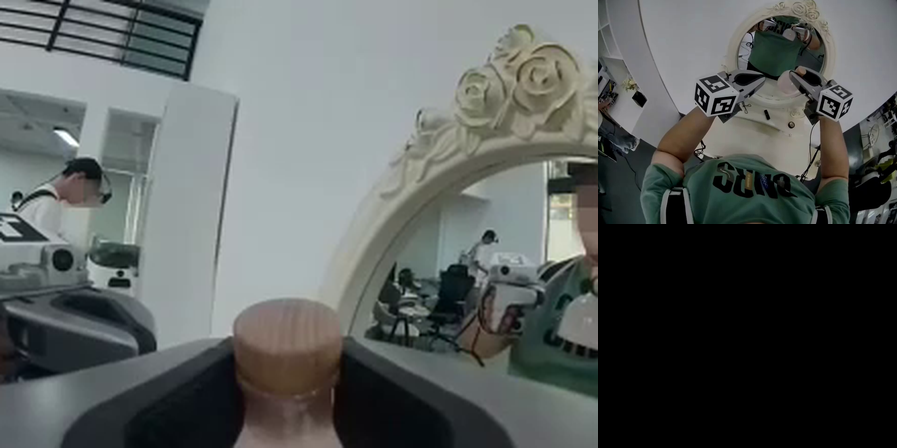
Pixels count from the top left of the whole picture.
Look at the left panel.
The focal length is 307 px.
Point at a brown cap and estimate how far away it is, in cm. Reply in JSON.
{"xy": [287, 345], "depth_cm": 7.5}
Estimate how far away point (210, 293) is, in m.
0.98
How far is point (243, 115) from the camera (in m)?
0.95
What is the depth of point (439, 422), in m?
0.04
